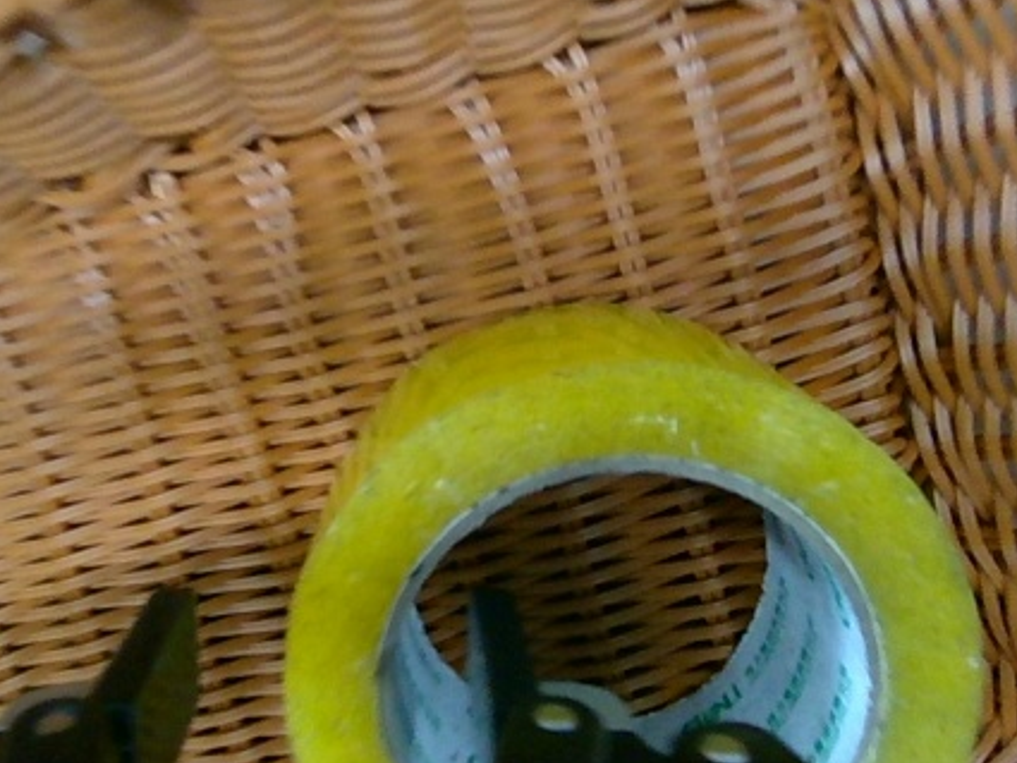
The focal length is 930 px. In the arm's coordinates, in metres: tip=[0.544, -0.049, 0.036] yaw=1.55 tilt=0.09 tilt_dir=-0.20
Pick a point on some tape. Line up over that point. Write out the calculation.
Tape: at (855, 661)
Spot straight below the gripper: (329, 638)
Gap right in the picture ≈ 0.089 m
Gap up in the picture ≈ -0.001 m
Picture right, in the arm's axes = (cos(yaw), sin(yaw)) = (cos(1.55), sin(1.55)) = (0.021, 1.000)
Picture up, in the arm's axes = (-sin(yaw), cos(yaw)) = (-1.000, 0.021)
Move = gap right · picture right + gap up · picture up = 0.089 · (0.021, 1.000) + (-0.001) · (-1.000, 0.021) = (0.003, 0.089) m
Target = tip + move = (0.544, -0.049) + (0.003, 0.089) = (0.547, 0.040) m
Length of the move = √(0.003² + 0.089²) = 0.089 m
Lined up before moving (within 0.02 m)? 0.089 ≥ 0.02, so no
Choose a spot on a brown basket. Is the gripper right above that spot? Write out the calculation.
Brown basket: at (41, 228)
Spot straight below the gripper: (329, 638)
Gap right in the picture ≈ -0.059 m
Gap up in the picture ≈ 0.071 m
Picture right, in the arm's axes = (cos(yaw), sin(yaw)) = (cos(1.55), sin(1.55)) = (0.021, 1.000)
Picture up, in the arm's axes = (-sin(yaw), cos(yaw)) = (-1.000, 0.021)
Move = gap right · picture right + gap up · picture up = -0.059 · (0.021, 1.000) + 0.071 · (-1.000, 0.021) = (-0.072, -0.058) m
Target = tip + move = (0.544, -0.049) + (-0.072, -0.058) = (0.472, -0.107) m
Length of the move = √((-0.072)² + (-0.058)²) = 0.092 m
Lined up (within 0.02 m)? 0.092 ≥ 0.02, so no
